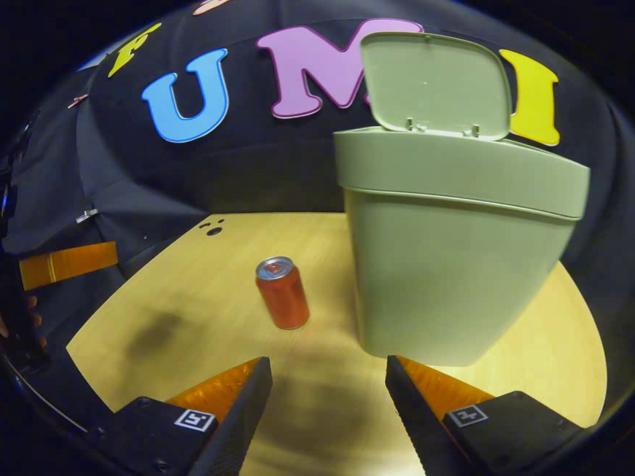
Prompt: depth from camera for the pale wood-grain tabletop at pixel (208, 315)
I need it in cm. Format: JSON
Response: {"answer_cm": 39.0}

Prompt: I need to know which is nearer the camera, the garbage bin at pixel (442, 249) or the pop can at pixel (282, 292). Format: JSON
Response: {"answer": "garbage bin"}

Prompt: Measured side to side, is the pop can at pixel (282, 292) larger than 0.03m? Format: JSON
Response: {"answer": true}

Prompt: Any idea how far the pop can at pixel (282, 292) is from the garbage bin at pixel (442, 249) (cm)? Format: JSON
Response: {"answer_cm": 21.0}

